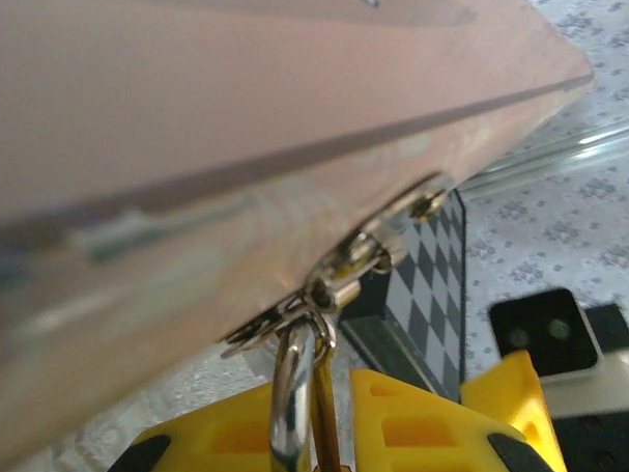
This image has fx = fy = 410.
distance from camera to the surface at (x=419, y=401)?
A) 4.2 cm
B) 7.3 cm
B) 7.3 cm

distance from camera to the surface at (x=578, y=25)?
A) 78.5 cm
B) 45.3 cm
B) 45.3 cm

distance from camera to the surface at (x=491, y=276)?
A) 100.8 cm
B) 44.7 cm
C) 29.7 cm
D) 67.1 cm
D) 67.1 cm

